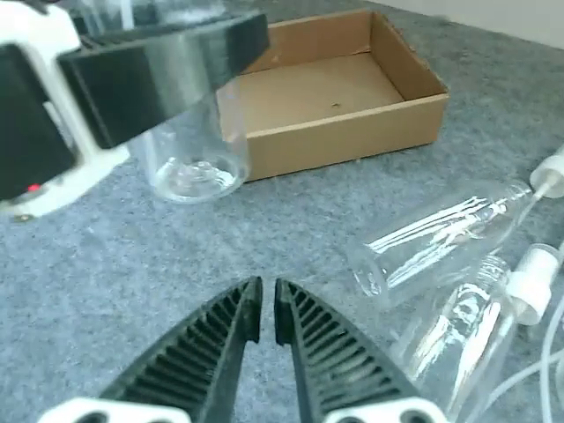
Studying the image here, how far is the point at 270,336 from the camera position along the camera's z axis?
0.703 ft

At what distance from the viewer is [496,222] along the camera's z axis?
0.819ft

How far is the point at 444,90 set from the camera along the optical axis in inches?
10.70

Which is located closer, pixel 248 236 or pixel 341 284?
pixel 341 284

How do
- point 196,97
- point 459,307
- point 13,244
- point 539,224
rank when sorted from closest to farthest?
point 196,97
point 459,307
point 539,224
point 13,244

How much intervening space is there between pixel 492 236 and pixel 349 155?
10.7 cm

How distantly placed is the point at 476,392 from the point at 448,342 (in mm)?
26

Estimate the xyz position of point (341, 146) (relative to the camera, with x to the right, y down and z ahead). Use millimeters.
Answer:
(35, -46, 279)

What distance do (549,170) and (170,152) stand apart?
232mm

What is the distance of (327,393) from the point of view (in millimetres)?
81

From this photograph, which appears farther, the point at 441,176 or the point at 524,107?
the point at 524,107

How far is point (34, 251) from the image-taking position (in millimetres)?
264

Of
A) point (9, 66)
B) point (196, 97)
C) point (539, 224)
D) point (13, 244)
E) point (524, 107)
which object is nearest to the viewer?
point (9, 66)

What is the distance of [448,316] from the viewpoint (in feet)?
0.700

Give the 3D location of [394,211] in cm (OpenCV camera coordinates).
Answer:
(6.8, 0.0, 26.2)

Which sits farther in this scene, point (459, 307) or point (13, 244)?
point (13, 244)

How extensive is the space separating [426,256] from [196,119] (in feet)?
0.529

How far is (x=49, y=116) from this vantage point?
92mm

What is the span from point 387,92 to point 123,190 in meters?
0.229

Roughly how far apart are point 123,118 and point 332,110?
0.255 metres

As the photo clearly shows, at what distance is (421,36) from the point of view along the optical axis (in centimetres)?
40.4

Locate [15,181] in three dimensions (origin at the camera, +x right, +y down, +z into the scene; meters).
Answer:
(-0.064, -0.007, 0.093)

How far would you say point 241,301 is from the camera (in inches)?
4.60
